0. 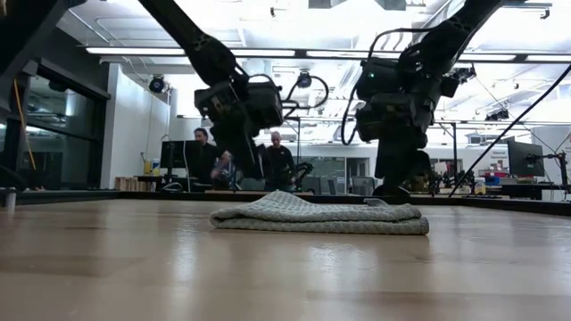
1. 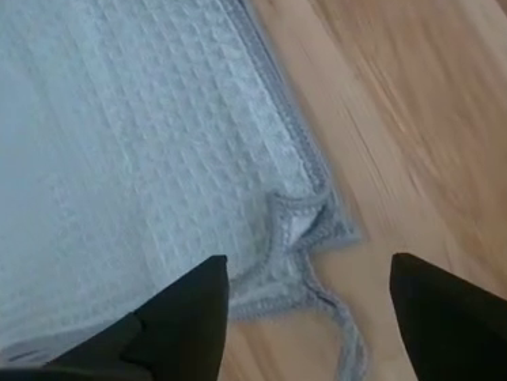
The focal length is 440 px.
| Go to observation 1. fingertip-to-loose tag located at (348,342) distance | 4.3 cm |
